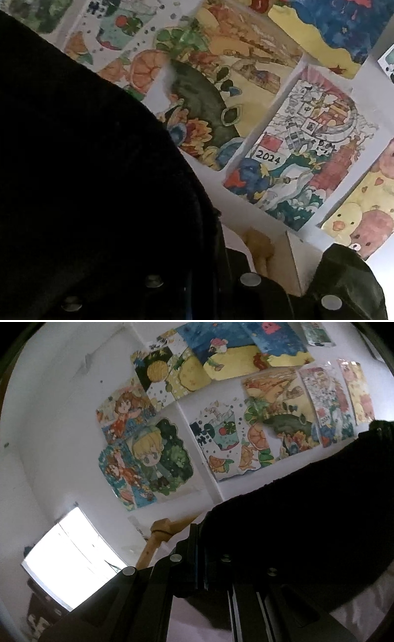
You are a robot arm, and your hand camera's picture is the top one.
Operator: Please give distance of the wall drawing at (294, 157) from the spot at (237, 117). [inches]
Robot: 6.9 inches
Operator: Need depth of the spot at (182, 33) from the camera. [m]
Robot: 0.560 meters
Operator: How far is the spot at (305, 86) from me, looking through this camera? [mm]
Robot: 565 millimeters
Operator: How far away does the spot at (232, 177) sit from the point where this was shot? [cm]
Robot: 65.7 centimeters
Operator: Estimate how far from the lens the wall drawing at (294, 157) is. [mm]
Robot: 623 millimeters
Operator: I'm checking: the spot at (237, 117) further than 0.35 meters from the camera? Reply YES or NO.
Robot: YES
